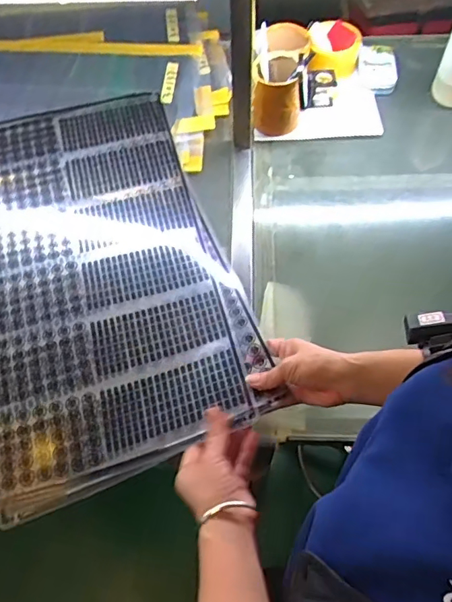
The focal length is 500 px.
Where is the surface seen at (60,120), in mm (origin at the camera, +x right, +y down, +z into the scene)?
(-294, -320, 871)

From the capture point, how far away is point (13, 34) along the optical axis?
1026 mm

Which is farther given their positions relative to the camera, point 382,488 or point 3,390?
point 3,390

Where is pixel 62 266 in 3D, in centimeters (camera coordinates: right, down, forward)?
(-24.2, -5.2, 73.1)

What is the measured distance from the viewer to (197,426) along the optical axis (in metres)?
0.569

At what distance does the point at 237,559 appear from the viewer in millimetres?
436

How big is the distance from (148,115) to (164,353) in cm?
45.5

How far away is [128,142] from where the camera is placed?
2.744 feet

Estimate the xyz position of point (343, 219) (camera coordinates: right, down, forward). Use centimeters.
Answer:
(26.0, -17.9, 109.2)

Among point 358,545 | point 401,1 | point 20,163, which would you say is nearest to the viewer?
point 358,545

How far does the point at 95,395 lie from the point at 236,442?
195mm

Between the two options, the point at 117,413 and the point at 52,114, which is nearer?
the point at 117,413

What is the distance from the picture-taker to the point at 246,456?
54.9 cm

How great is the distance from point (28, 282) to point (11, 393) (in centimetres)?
16.9

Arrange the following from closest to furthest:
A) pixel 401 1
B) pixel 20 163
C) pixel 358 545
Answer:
1. pixel 358 545
2. pixel 401 1
3. pixel 20 163

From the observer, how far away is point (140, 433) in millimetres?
589

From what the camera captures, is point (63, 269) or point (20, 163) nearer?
point (63, 269)

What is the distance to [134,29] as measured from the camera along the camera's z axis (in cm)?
95.1

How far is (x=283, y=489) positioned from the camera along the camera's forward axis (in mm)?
1216

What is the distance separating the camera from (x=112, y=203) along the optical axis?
31.07 inches

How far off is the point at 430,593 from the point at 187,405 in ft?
1.338

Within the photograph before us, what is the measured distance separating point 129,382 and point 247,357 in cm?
15.2

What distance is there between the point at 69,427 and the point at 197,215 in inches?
14.47
